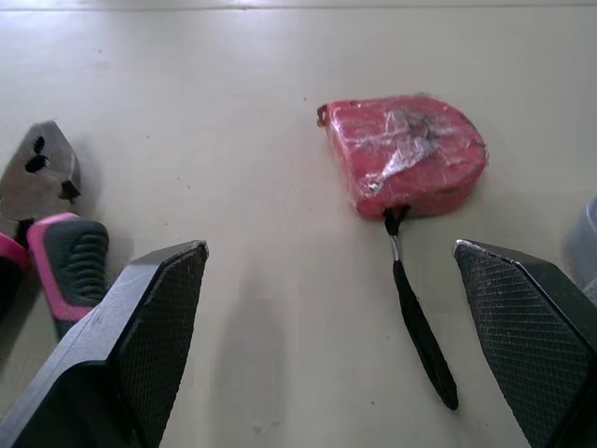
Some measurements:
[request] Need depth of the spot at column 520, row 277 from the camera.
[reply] That's 2.9 inches.
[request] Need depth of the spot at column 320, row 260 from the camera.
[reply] That's 5.2 inches.
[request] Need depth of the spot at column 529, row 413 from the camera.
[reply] That's 2.7 inches.
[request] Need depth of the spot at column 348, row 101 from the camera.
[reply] That's 6.5 inches.
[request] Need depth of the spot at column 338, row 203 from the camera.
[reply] That's 5.7 inches.
